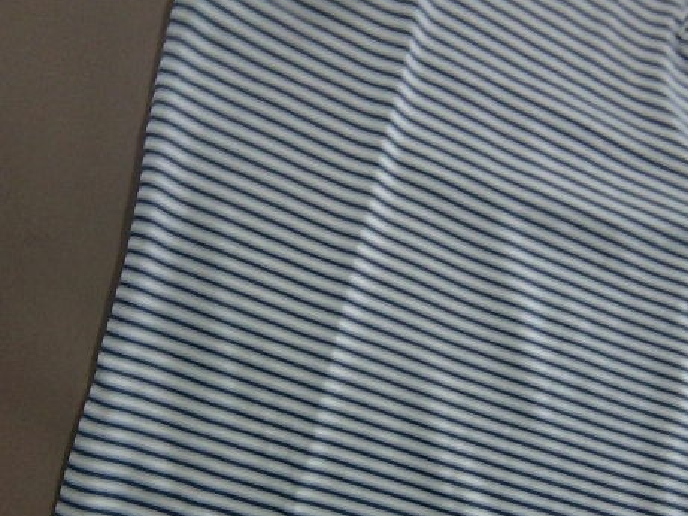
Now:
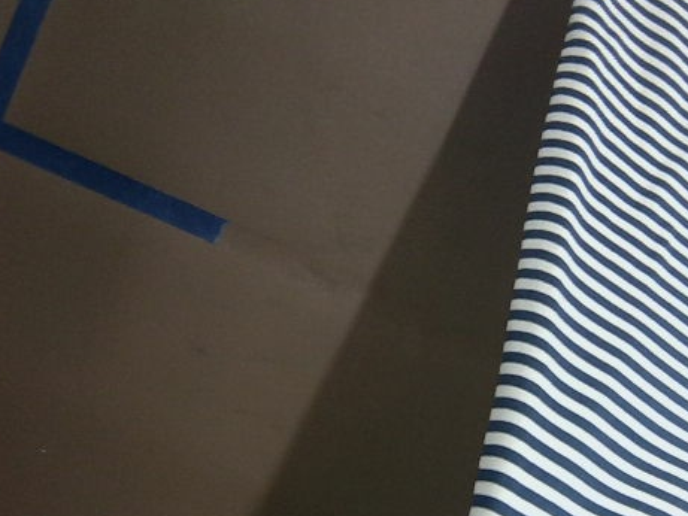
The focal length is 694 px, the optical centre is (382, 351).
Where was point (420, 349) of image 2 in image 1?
out of view
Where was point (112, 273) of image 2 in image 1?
out of view
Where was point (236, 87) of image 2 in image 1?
out of view
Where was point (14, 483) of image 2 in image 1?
out of view
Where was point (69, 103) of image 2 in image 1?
out of view
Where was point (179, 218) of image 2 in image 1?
out of view
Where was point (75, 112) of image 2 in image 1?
out of view
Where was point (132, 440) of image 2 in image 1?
out of view
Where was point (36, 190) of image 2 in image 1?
out of view
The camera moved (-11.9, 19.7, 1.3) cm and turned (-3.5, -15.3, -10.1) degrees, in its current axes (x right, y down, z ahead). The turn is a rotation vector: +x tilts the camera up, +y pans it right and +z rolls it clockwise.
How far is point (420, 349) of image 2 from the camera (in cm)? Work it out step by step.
Match in image 1: out of view, so can't triangulate
Depth by eye ≈ 27.3 cm
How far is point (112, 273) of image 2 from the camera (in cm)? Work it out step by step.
Match in image 1: out of view, so can't triangulate
Depth by eye ≈ 26.4 cm
